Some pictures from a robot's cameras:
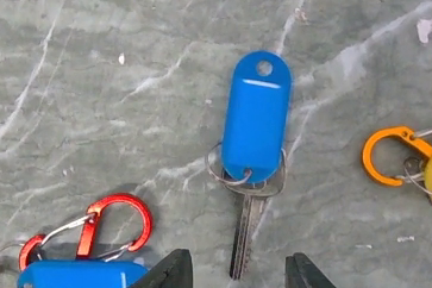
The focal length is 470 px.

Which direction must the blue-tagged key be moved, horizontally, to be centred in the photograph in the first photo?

Right.

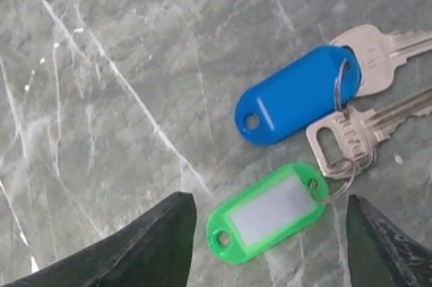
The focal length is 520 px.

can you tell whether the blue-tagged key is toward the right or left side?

Right.

